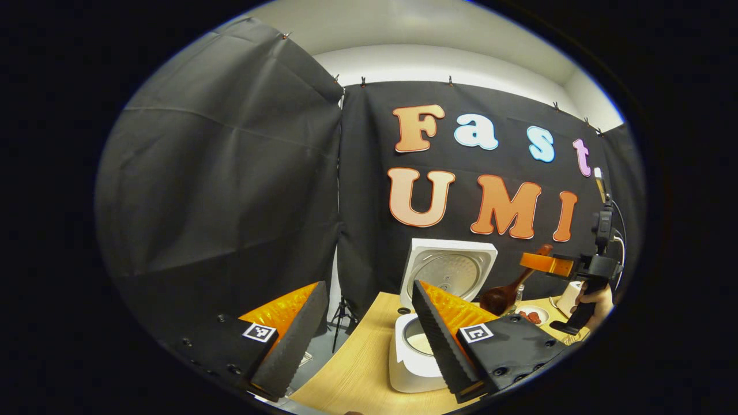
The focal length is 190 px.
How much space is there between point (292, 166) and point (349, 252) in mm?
613

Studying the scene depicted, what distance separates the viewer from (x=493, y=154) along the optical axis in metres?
0.740

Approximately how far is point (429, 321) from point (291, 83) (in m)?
0.938

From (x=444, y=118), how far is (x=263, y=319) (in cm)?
109.4

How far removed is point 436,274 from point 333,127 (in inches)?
38.28

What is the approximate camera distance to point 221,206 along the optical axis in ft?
1.284

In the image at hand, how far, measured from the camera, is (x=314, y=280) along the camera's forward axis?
0.832 meters

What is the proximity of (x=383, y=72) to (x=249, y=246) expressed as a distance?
138.3 cm

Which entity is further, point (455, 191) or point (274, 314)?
point (455, 191)

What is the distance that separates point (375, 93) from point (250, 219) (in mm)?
1067

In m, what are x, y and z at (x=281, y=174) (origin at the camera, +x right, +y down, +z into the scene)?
(-0.321, -0.146, 0.620)

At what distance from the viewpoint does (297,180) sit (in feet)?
2.333

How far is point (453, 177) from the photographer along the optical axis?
82.0cm

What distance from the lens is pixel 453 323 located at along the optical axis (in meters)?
0.080

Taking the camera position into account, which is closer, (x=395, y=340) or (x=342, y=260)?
(x=395, y=340)

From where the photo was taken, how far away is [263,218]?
1.788ft

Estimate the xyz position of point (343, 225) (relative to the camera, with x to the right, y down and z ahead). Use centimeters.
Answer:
(-13.7, 10.2, 102.7)

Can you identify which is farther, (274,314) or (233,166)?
(233,166)

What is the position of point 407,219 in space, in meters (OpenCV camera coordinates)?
(0.195, 0.058, 0.906)

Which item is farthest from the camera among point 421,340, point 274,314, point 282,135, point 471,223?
point 471,223

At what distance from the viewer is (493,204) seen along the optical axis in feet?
2.424

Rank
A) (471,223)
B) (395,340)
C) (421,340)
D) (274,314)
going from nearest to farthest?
1. (274,314)
2. (395,340)
3. (421,340)
4. (471,223)

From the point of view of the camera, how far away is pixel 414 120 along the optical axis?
0.886m
